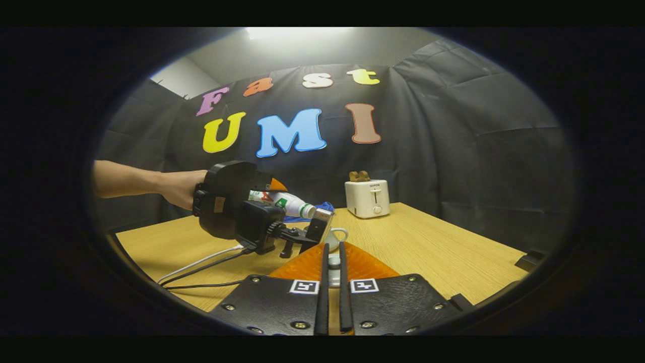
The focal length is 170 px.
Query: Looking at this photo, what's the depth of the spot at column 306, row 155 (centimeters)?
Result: 76.8cm
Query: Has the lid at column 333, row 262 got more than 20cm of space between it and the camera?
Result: no
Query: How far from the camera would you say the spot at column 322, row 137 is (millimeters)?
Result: 760mm
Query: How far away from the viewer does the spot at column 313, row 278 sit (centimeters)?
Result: 8.2cm
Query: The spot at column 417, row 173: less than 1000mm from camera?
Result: yes
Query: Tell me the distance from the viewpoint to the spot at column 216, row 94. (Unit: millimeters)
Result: 834mm
